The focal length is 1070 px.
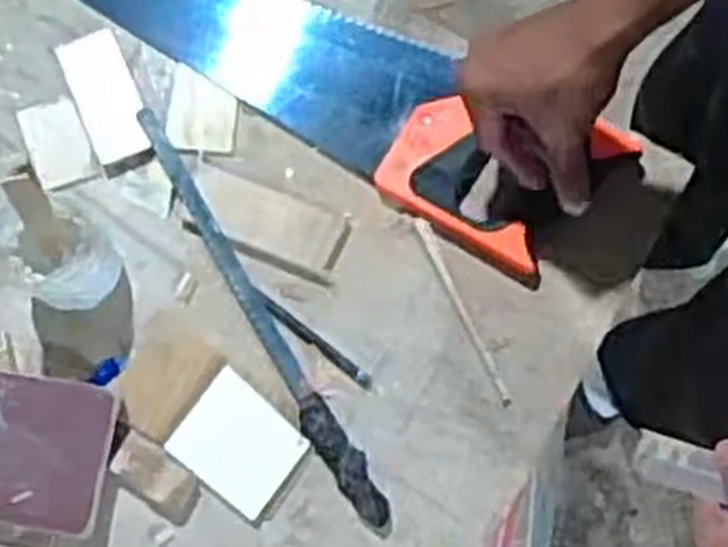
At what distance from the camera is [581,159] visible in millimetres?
639

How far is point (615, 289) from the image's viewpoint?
73.0 centimetres

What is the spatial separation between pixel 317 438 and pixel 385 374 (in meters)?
0.061

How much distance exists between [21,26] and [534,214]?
0.393m

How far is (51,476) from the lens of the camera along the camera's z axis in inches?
26.74

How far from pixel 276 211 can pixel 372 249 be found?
7.0 centimetres

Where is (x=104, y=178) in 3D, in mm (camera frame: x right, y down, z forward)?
(-181, -66, 736)

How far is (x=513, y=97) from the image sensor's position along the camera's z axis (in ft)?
2.008

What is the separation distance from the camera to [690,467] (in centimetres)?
62.3

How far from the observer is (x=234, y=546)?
70.0 centimetres

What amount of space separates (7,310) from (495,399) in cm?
33.2

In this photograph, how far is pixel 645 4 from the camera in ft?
1.782

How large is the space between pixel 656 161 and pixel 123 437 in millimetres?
397

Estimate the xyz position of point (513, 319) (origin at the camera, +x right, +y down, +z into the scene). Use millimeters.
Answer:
(99, 29, 727)

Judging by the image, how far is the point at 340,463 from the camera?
27.52 inches

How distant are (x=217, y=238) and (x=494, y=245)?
0.611ft

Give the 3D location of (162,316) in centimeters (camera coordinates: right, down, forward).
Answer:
(-13.5, 2.8, 71.8)

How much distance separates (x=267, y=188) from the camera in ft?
2.401
